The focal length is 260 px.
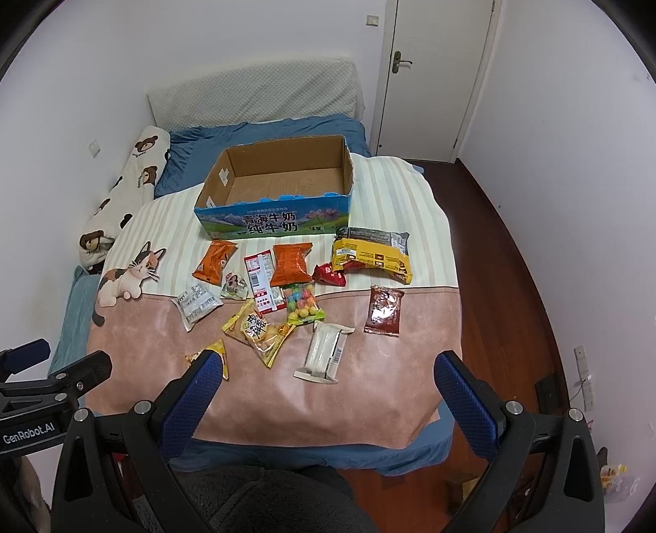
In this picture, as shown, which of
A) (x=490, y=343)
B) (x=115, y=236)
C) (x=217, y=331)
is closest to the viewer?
(x=217, y=331)

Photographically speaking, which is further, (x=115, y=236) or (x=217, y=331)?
(x=115, y=236)

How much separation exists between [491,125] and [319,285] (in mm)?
2197

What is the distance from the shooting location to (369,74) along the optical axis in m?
1.497

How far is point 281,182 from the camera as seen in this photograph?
1.662 ft

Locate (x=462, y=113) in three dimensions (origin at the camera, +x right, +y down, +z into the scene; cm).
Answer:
(120.1, -138.6, 176.2)

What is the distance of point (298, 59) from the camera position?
1.314 meters

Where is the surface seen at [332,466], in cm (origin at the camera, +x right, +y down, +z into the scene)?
(1.1, 42.3, 42.3)

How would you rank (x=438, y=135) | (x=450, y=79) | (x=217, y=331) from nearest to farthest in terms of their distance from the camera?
(x=217, y=331) < (x=450, y=79) < (x=438, y=135)

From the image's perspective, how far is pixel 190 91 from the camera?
4.369ft

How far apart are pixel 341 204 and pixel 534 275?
181.3cm

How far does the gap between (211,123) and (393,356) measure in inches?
78.52

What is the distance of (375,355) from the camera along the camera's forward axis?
0.309m

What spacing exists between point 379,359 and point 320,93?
1845mm

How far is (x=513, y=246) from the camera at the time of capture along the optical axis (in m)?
1.643

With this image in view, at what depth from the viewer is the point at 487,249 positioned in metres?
1.611

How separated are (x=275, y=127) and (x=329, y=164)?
134.5 cm

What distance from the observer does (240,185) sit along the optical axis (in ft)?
1.677

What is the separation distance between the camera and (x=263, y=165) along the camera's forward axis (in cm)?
51.1

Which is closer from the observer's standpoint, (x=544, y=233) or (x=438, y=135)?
(x=544, y=233)

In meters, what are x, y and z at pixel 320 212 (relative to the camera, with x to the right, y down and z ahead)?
(-0.010, -0.079, 0.372)

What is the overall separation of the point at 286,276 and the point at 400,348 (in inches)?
7.31

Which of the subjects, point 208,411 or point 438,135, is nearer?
point 208,411
